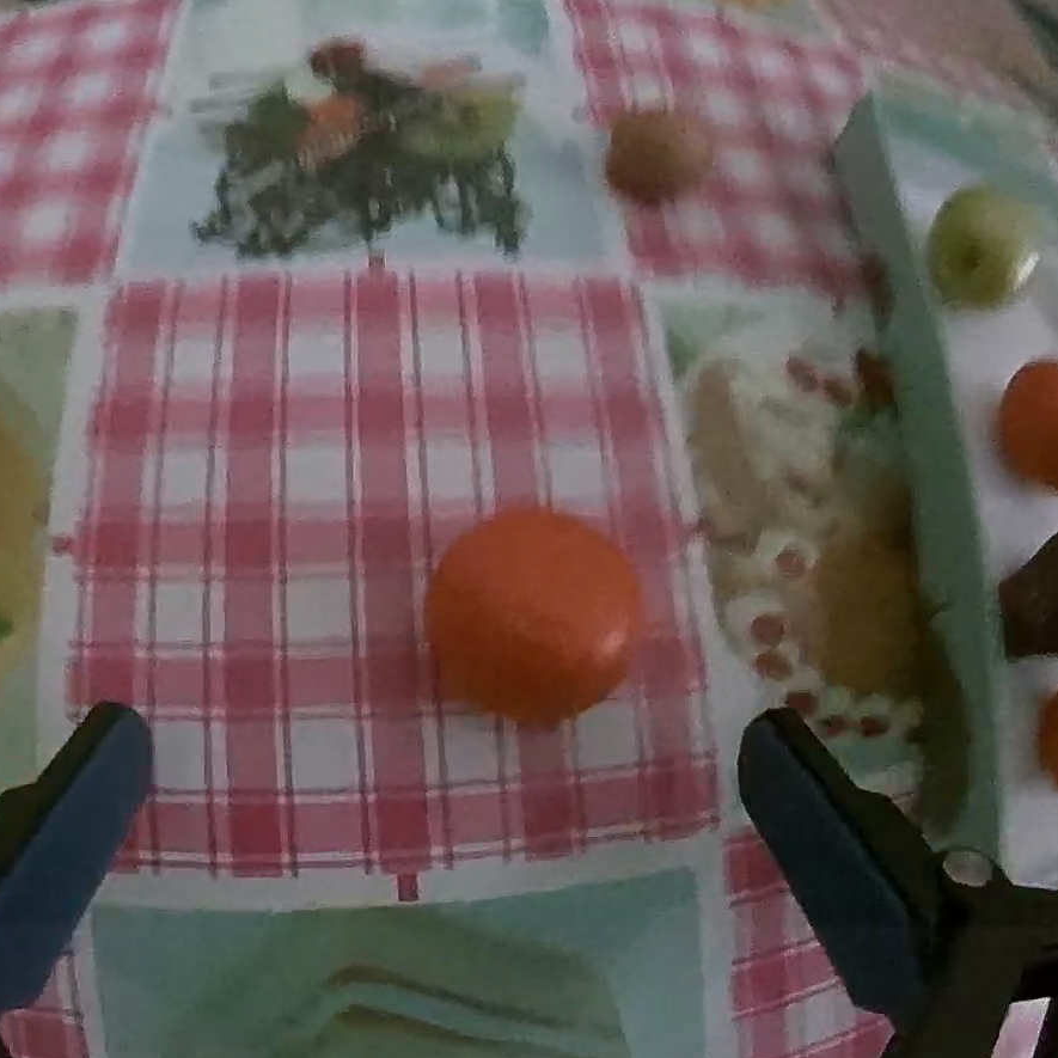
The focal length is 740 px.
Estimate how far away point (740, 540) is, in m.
0.149
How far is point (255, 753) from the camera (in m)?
0.123
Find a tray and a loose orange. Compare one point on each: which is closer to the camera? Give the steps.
Tray: pixel (923, 422), depth ≈ 14.8 cm
Loose orange: pixel (534, 631), depth ≈ 11.1 cm
Comparison: 11.1 < 14.8
Closer: loose orange
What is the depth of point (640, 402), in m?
0.158
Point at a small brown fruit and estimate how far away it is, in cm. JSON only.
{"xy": [656, 156], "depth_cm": 16.8}
